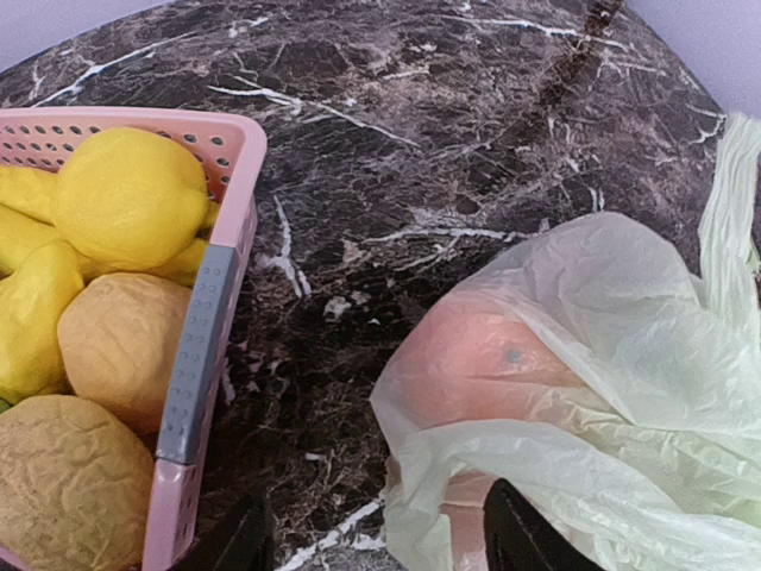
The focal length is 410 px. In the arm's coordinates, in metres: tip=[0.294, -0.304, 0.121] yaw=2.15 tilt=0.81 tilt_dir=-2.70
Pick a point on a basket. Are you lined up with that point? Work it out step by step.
Basket: at (38, 137)
Going straight down, the gripper lands at: (347, 472)
Gap right in the picture ≈ -0.193 m
Gap up in the picture ≈ 0.164 m
Picture right, in the arm's axes = (cos(yaw), sin(yaw)) = (cos(2.15), sin(2.15)) = (-0.547, 0.837)
Picture up, in the arm's axes = (-sin(yaw), cos(yaw)) = (-0.837, -0.547)
Move = gap right × picture right + gap up × picture up = -0.193 × (-0.547, 0.837) + 0.164 × (-0.837, -0.547) = (-0.032, -0.251) m
Target = tip + move = (0.294, -0.304) + (-0.032, -0.251) = (0.262, -0.555) m
Length of the move = √((-0.032)² + (-0.251)²) = 0.253 m
Lined up (within 0.02 m)? 0.253 ≥ 0.02, so no
